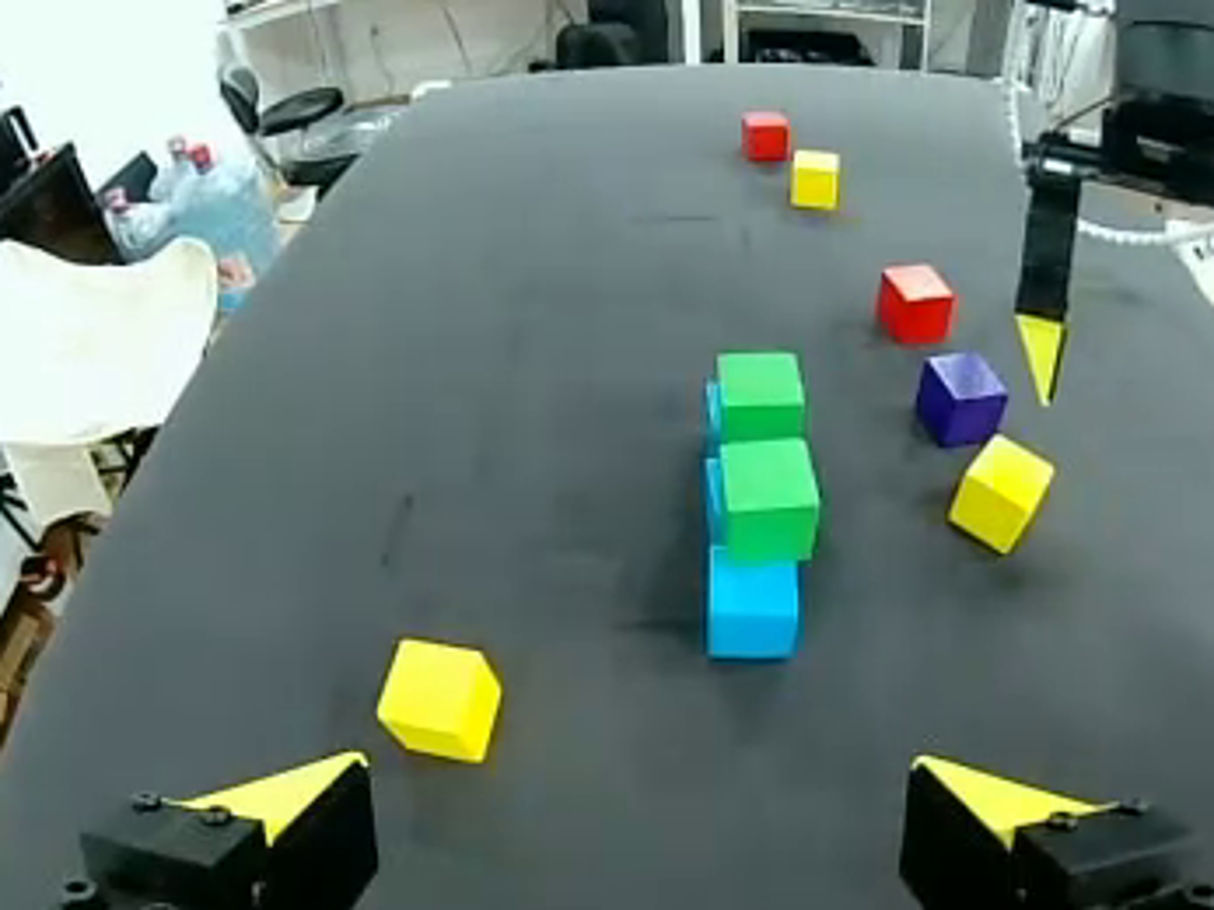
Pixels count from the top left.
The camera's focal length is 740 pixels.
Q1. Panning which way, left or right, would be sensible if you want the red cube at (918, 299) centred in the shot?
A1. right

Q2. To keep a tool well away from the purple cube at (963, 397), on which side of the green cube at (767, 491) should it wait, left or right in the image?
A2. left

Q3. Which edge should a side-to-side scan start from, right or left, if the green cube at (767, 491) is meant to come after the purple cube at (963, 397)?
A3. right

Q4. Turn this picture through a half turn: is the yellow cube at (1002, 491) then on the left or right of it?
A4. left

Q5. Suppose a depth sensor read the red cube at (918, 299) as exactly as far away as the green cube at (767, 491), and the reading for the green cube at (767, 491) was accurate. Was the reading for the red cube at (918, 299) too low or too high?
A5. too low

